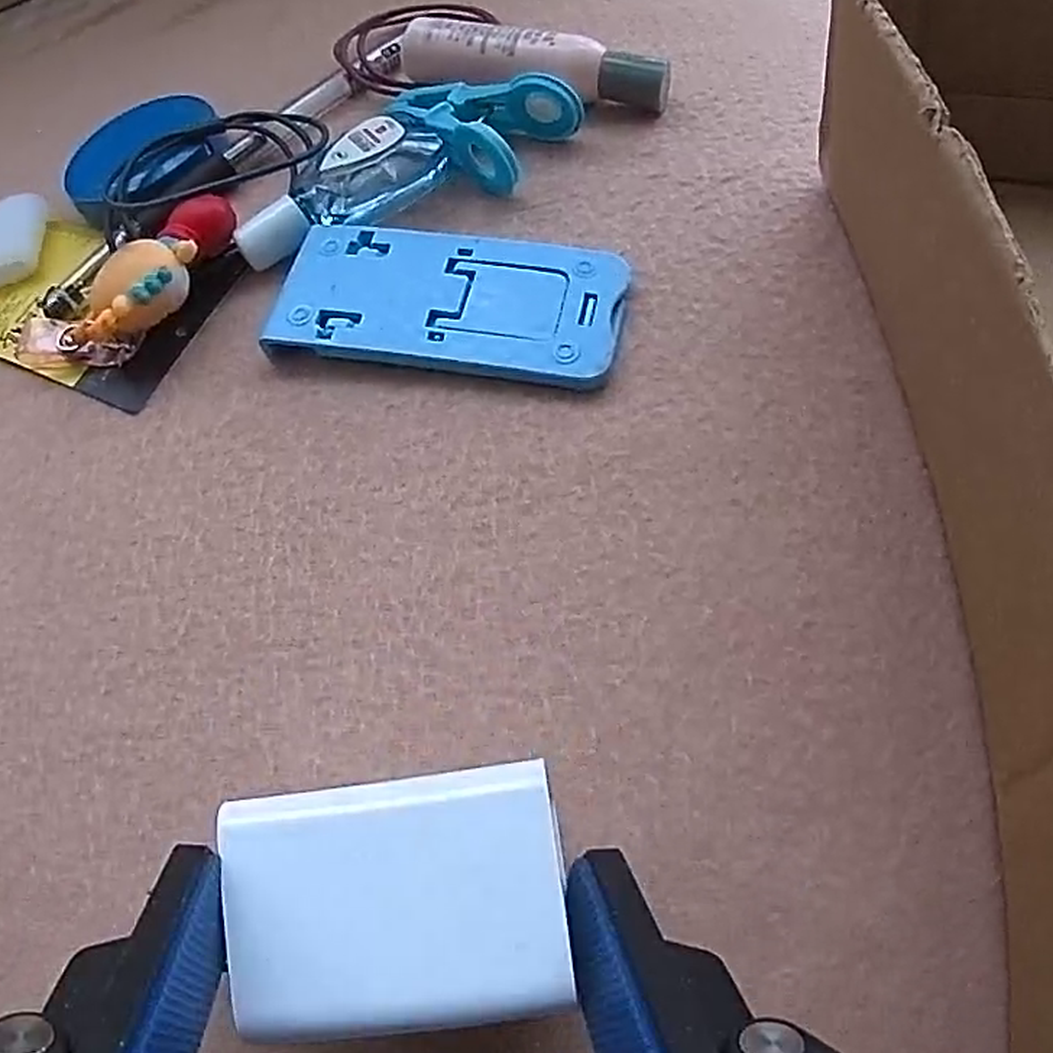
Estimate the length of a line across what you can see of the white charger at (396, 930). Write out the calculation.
Physical size ~ 3.3 cm
Edge pixels: (377, 783), (410, 1033)
Size in pixels = sqrt((410 - 377)**2 + (1033 - 783)**2) = 252 px
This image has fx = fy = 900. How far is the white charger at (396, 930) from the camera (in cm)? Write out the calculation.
Depth = focal length * physical size / size in pixels = 900 * 3.3 / 252 = 11.8 cm
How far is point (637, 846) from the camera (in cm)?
13.9
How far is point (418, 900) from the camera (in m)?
0.110
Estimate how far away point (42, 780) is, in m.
0.171
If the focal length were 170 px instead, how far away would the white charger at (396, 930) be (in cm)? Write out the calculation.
Depth = focal length * physical size / size in pixels = 170 * 3.3 / 252 = 2.2 cm
